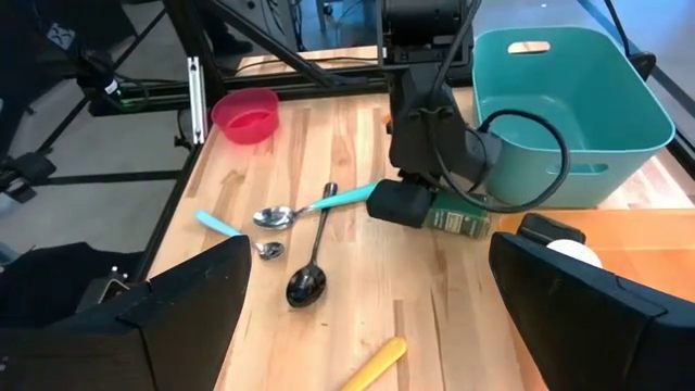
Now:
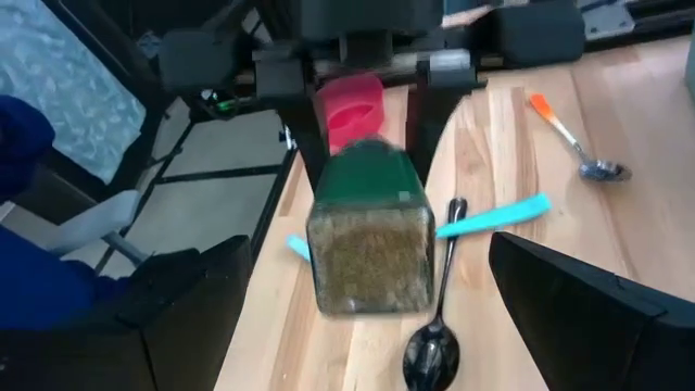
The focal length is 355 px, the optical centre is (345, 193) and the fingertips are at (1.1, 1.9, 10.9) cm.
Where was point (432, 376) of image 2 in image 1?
[307, 289]
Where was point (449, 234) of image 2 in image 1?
[322, 206]
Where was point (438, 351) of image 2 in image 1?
[311, 277]
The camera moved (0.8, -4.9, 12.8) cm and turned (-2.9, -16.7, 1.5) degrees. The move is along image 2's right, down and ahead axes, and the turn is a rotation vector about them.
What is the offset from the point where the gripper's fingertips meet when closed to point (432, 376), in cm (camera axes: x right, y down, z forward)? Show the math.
Same point in image 1: (307, 289)
Lens distortion: small
Corrected for the turn = (307, 289) rotated by (2.9, 16.7, -1.5) degrees = (414, 271)
Disparity in y = 271 - 376 = -105 px
Pixels from centre = 271 - 193 = 78 px
Depth = (focal length × move down - pixels from centre × move ahead) / disparity = (355 × (-4.9) - 78 × 12.8) / (-105) = (-1739.5 - 998.4) / (-105) = -2737.9 / (-105) = 26.1 cm
Right of the camera ≈ 6.5 cm
Down from the camera ≈ 13.6 cm
Offset = (right, down, depth) - fingertips = (6.5, 13.6, 26.1) - (1.1, 1.9, 10.9) = (5.4, 11.7, 15.2) cm
Is that point where the fingertips would close? no
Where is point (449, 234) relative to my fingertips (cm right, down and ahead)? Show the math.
Same point in image 1: (322, 206)
Lens distortion: small
Corrected for the turn = (322, 206) rotated by (2.9, 16.7, -1.5) degrees = (427, 187)
Disparity in y = 187 - 234 = -47 px
Pixels from centre = 187 - 193 = -6 px
Depth = (focal length × move down - pixels from centre × move ahead) / disparity = (355 × (-4.9) - (-6) × 12.8) / (-47) = (-1739.5 - (-76.8)) / (-47) = -1662.7 / (-47) = 35.4 cm
Right of the camera = (x - centre x) × depth / focal length = (449 - 345) × 35.4 / 355 = 10.4 cm
Down from the camera = (y - centre y) × depth / focal length = (234 - 193) × 35.4 / 355 = 4.1 cm
Offset = (right, down, depth) - fingertips = (10.4, 4.1, 35.4) - (1.1, 1.9, 10.9) = (9.3, 2.2, 24.5) cm
Is that point where the fingertips would close? no
